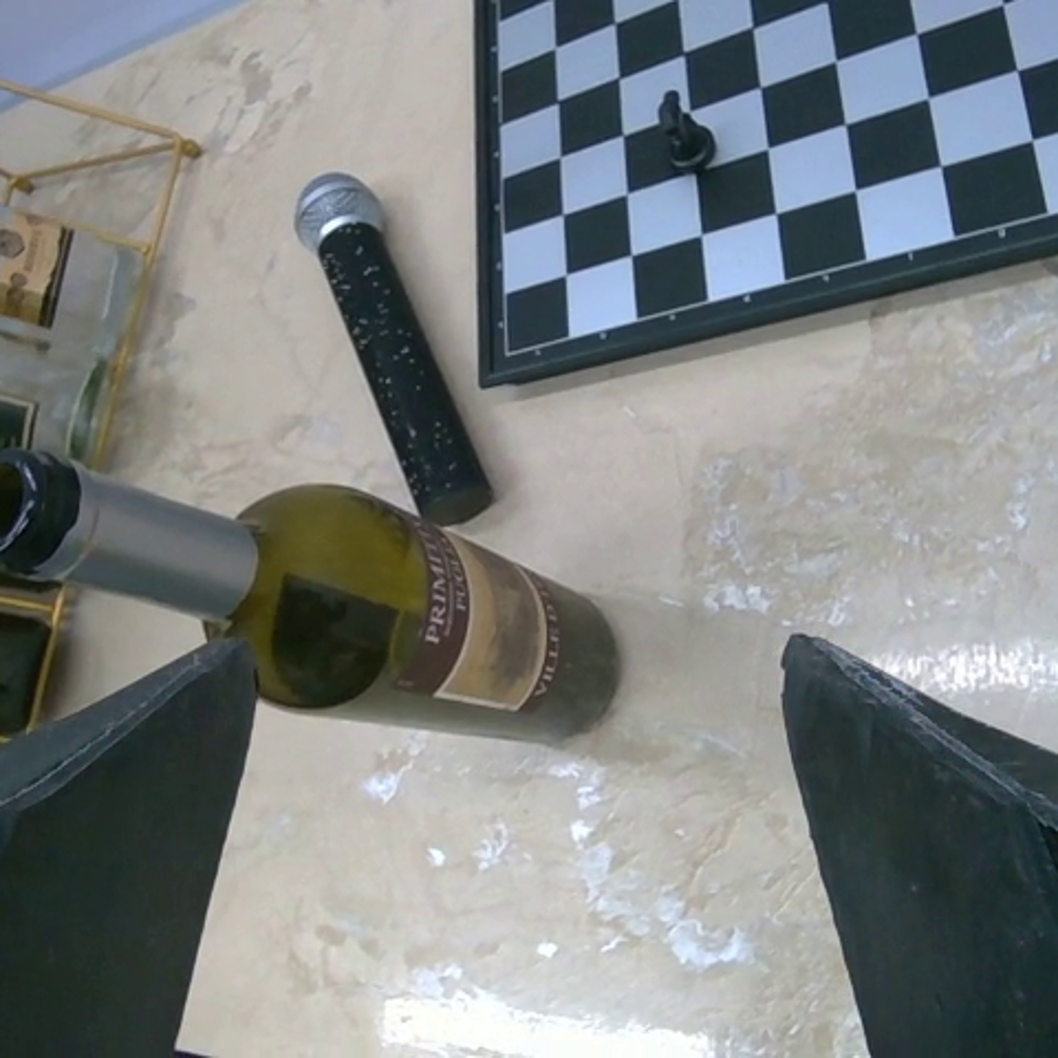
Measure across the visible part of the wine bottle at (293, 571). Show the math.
Real size ~ 6.6 cm
Endpoints: (276, 701), (306, 485)
Apparent size = sqrt((306 - 276)**2 + (701 - 485)**2) = 218 px
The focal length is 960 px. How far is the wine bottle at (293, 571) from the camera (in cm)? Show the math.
Depth = focal length * real size / apparent size = 960 * 6.6 / 218 = 29.1 cm
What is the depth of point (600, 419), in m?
0.48
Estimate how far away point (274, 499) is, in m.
0.29
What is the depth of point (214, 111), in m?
0.69
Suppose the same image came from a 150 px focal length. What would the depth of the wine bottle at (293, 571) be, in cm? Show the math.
Depth = focal length * real size / apparent size = 150 * 6.6 / 218 = 4.5 cm
